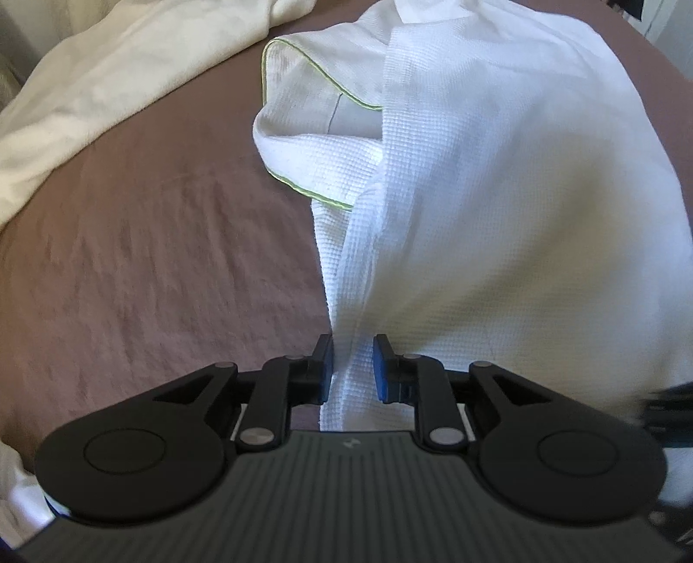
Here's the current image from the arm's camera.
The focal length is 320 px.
the spot at pixel 272,502 compared to the spot at pixel 115,256, nearer:
the spot at pixel 272,502
camera proximity the spot at pixel 118,253 vs the spot at pixel 162,49:
the spot at pixel 118,253
the spot at pixel 577,186 camera distance:
17.9 cm
the spot at pixel 223,79 distance from lens:
23.2 cm
depth of the spot at pixel 351,336:
14.7 cm
range the spot at pixel 162,49 to the spot at pixel 115,256:
23.4 cm
